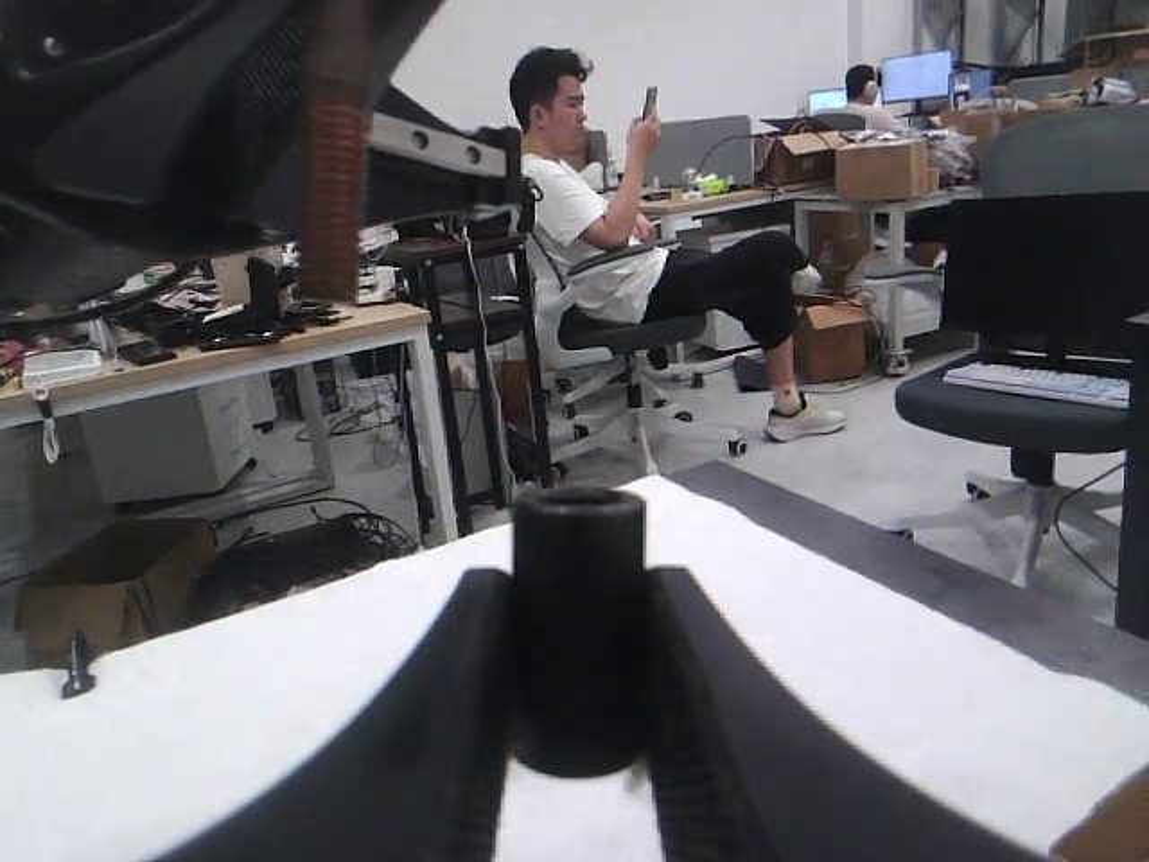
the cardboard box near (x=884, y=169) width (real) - 0.20 metres
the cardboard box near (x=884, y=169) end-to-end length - 0.32 metres
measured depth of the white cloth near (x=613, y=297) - 2.54 metres
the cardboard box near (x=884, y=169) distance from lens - 3.15 metres
